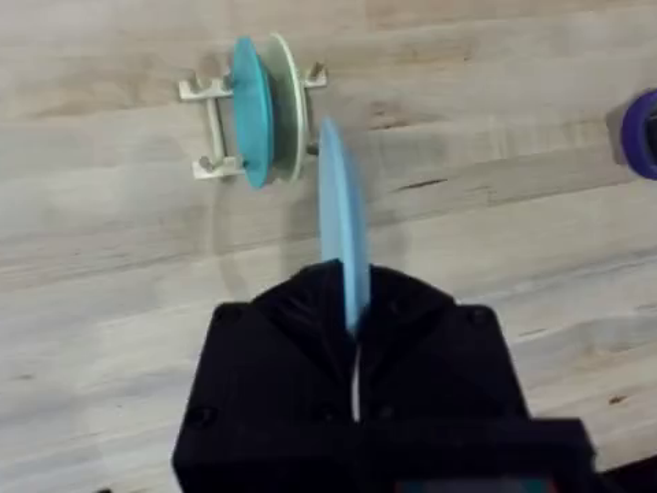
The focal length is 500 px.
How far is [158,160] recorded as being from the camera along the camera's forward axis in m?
0.44

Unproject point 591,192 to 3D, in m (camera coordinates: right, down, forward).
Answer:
(0.278, -0.057, 0.516)

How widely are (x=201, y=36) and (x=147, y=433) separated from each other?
1.163ft

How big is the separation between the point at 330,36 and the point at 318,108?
2.65 inches

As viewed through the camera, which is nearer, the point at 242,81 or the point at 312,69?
the point at 242,81

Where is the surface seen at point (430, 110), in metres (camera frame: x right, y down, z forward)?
(0.099, -0.132, 0.479)

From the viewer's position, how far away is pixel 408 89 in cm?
47.4

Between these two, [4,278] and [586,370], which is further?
[586,370]

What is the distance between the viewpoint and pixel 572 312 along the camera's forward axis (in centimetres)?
52.3

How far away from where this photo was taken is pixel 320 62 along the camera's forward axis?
454mm

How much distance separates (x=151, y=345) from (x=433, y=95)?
349 millimetres

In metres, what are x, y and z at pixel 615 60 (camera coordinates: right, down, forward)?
(0.300, -0.195, 0.509)

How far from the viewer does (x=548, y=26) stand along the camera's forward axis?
0.49m

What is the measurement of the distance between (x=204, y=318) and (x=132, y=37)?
0.25 metres

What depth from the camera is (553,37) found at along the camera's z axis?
1.625 feet

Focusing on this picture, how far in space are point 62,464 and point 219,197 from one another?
0.27m

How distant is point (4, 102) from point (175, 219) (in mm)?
163

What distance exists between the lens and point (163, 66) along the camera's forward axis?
435mm

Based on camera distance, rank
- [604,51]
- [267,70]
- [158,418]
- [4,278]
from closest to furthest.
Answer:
[267,70]
[4,278]
[158,418]
[604,51]

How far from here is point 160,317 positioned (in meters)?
0.45

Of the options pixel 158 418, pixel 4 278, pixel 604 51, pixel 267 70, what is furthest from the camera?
pixel 604 51

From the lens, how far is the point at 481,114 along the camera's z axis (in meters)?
0.49

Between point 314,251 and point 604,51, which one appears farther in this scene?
point 604,51
